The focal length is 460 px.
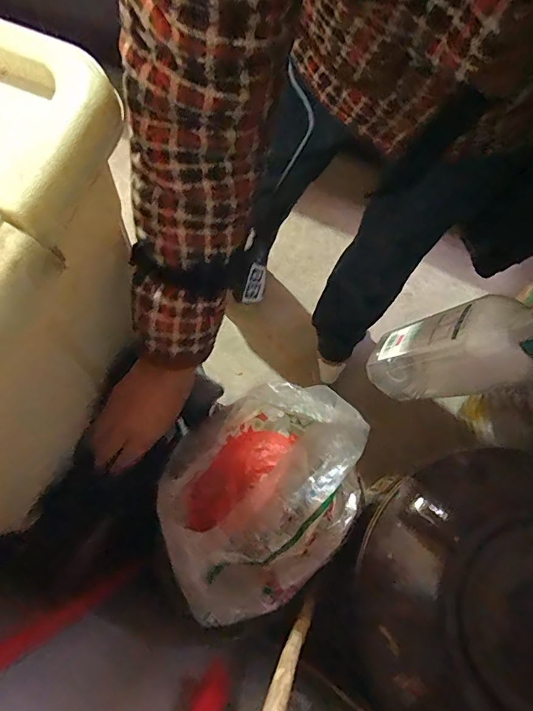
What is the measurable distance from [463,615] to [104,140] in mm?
602

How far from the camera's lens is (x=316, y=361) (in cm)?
116.2

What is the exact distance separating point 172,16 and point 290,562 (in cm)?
58.7

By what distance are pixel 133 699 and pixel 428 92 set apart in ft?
2.114

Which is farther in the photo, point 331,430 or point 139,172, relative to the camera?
point 331,430

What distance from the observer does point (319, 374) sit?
3.748 feet

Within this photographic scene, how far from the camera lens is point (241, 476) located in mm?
715

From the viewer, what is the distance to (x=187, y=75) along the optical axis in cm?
29.4

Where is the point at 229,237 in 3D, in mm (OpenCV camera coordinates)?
(-32, -101, 391)

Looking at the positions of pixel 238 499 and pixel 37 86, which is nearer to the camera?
pixel 37 86

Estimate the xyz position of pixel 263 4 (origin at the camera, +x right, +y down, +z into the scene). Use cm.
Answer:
(-0.2, -19.3, 25.1)

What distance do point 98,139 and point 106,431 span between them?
29.3 cm

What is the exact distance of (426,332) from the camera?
0.445 metres

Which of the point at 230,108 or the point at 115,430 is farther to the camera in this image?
the point at 115,430

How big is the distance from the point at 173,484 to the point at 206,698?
195 millimetres

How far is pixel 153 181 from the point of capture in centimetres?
35.4

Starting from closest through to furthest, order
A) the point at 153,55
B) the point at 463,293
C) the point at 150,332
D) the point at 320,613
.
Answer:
the point at 153,55, the point at 150,332, the point at 320,613, the point at 463,293

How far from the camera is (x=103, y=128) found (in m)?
0.290

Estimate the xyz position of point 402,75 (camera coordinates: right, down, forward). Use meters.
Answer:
(0.129, -0.266, 0.434)

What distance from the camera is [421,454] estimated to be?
3.180 ft

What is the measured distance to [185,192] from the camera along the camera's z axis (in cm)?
34.9

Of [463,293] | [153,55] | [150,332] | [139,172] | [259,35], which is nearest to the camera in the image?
[259,35]

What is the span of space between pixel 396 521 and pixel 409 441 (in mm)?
395
